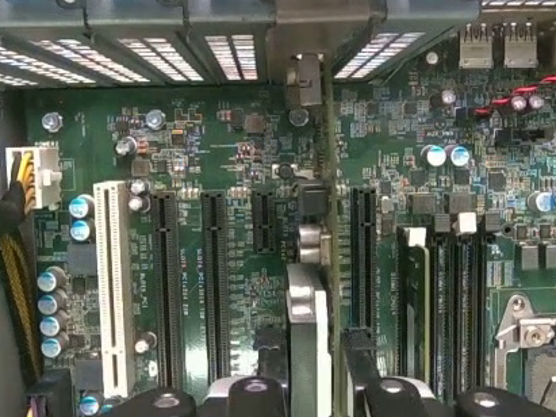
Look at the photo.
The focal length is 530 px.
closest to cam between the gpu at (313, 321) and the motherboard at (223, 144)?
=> gpu
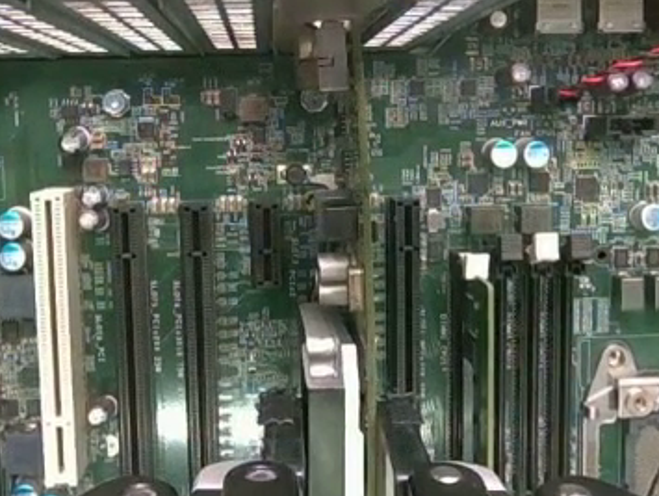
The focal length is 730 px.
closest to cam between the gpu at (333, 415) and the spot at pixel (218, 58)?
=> gpu at (333, 415)
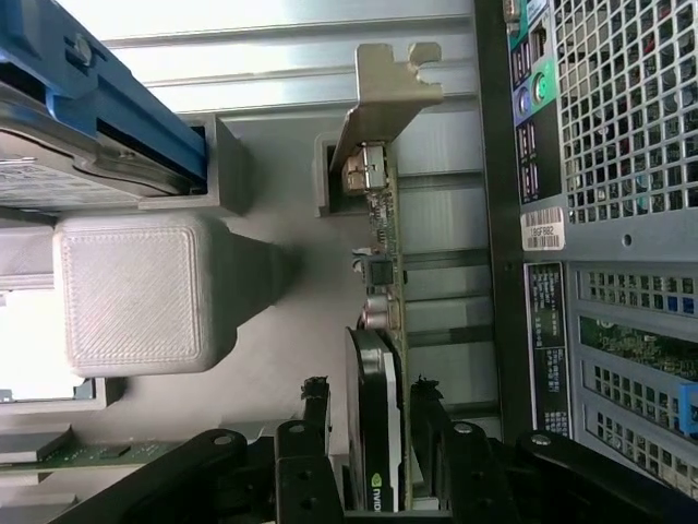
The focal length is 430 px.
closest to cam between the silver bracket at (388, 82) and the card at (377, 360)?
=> silver bracket
